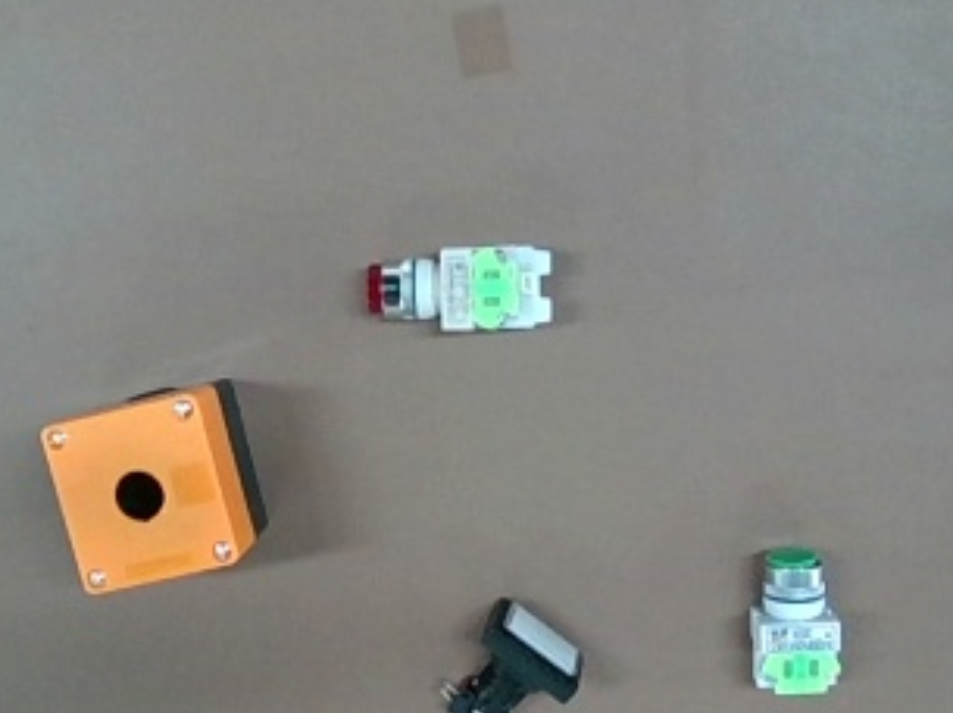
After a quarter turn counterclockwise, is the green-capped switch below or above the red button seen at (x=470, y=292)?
above
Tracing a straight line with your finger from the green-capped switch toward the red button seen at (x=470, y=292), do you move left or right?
left
